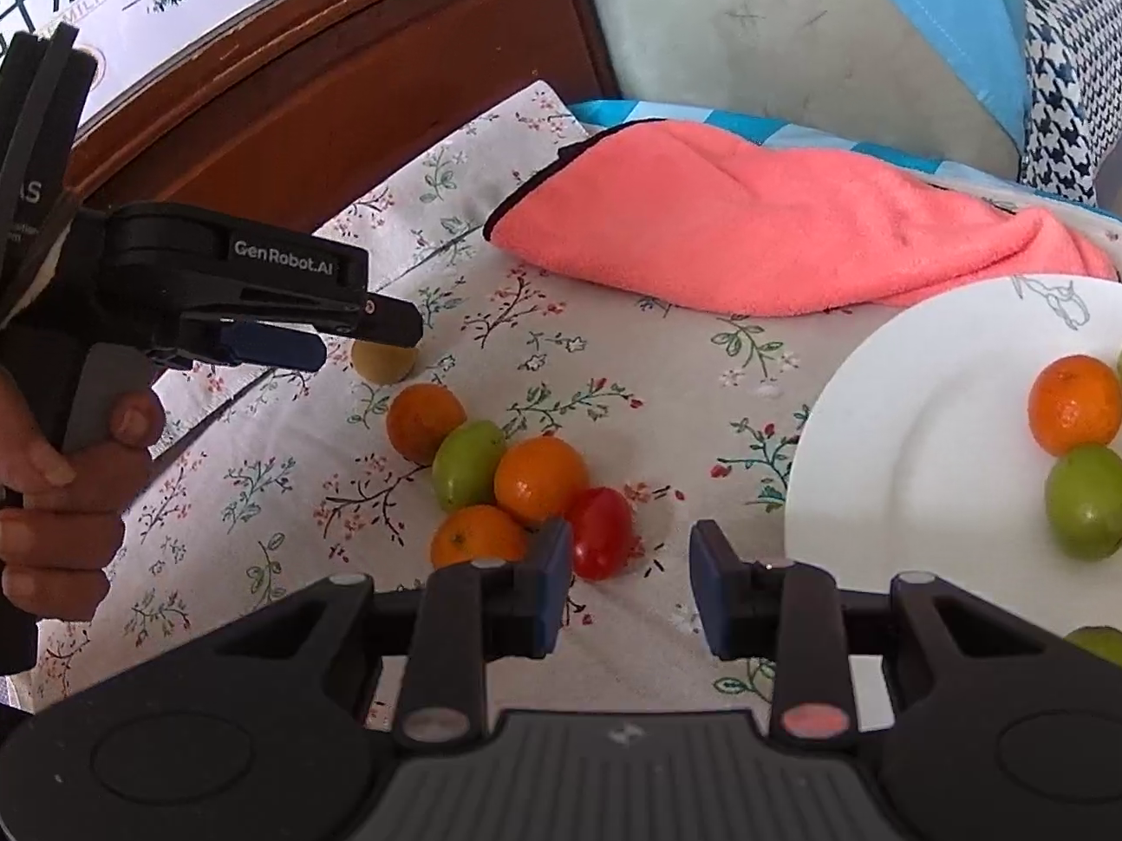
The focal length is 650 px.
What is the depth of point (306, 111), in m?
0.333
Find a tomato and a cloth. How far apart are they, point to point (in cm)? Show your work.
Tomato: at (601, 531), depth ≈ 19.0 cm
Cloth: at (677, 390), depth ≈ 24.3 cm
Offset in the image plane ≈ 5.0 cm
Depth offset = 24.3 - 19.0 = 5.3 cm
Straight-line distance = √(offset in the image plane² + depth offset²) = √(5.0² + 5.3²) = 7.3 cm
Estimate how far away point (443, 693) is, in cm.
6.1
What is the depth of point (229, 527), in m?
0.256
